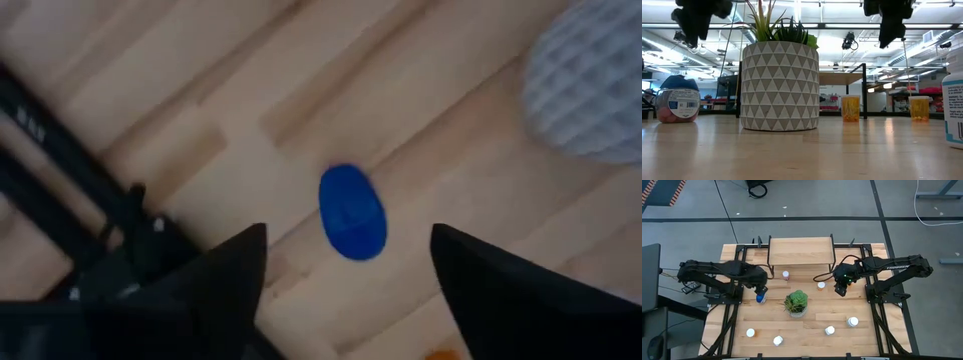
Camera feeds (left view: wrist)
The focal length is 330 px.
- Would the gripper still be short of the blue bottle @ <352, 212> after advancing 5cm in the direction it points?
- yes
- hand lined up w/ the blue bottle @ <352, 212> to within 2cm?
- no
